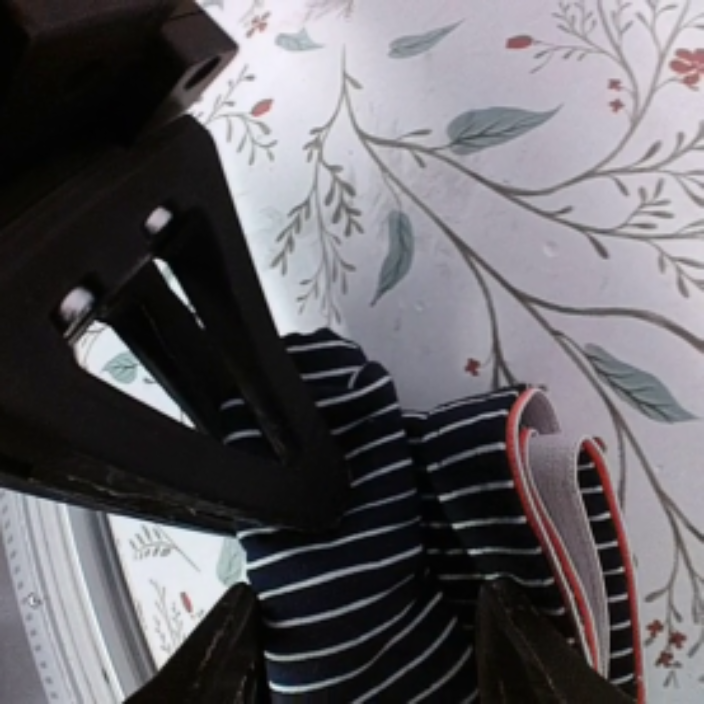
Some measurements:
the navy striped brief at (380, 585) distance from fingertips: 0.01 meters
